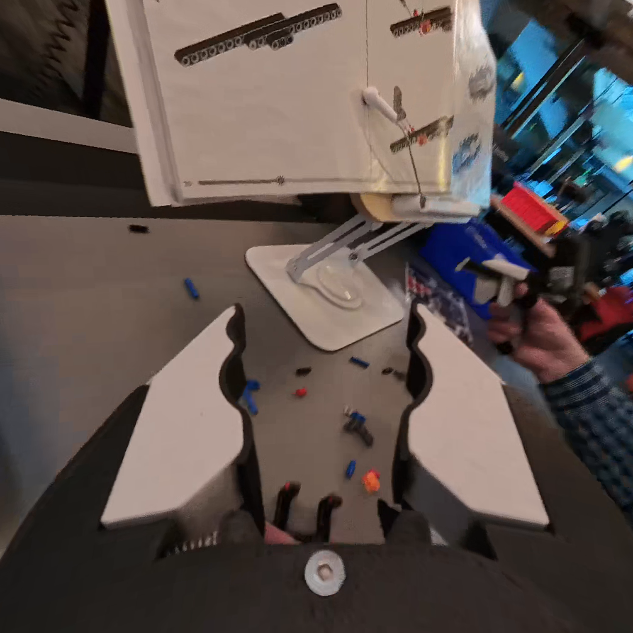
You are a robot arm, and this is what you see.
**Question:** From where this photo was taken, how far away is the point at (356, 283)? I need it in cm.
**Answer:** Estimated at 50.7 cm.

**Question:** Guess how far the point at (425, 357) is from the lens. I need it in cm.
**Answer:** Somewhere near 9.7 cm.

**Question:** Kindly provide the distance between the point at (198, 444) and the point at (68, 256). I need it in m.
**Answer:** Around 0.293 m.

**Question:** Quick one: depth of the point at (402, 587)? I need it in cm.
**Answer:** Estimated at 4.4 cm.

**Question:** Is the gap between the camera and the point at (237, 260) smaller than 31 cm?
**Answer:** No

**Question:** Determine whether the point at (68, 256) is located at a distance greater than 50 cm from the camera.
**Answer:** No

